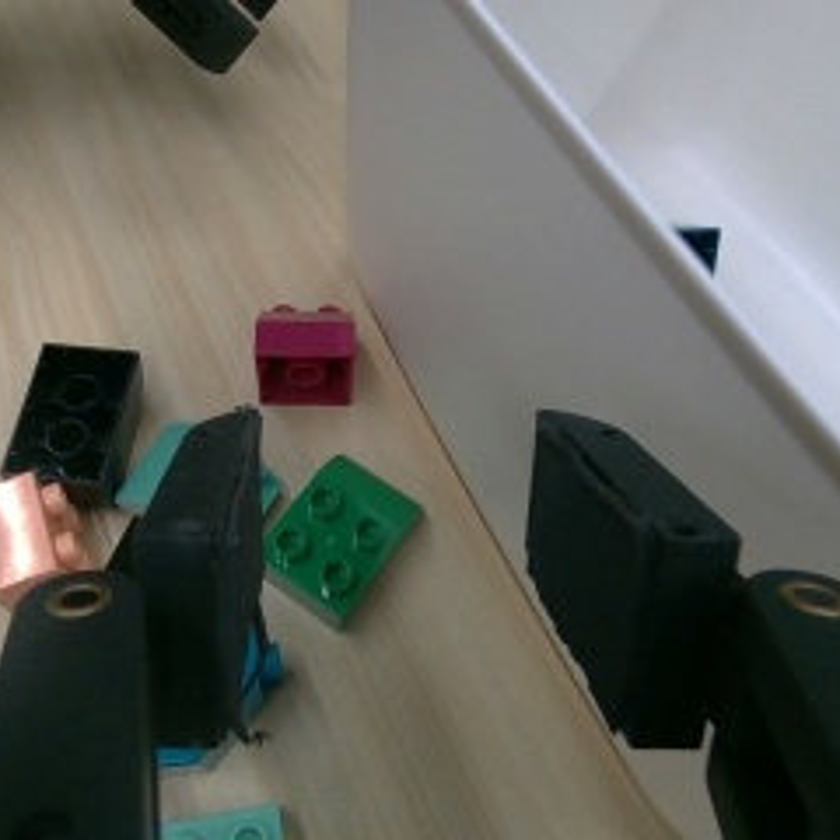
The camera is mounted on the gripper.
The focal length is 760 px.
Poking the pink brick located at (x=19, y=537) so it drifts away from the green brick located at (x=341, y=533): left or right side, as the camera sees it?
[A] left
[B] right
[B]
Suppose a calibration error shifted a marker from the green brick located at (x=341, y=533) to the pink brick located at (x=19, y=537). In which direction is the shift, left or right?
[A] right
[B] left
[B]
If this photo were printed on thin paper and viewed from the front, which side would the black brick located at (x=71, y=411) be on, right or left?
[A] left
[B] right
[A]
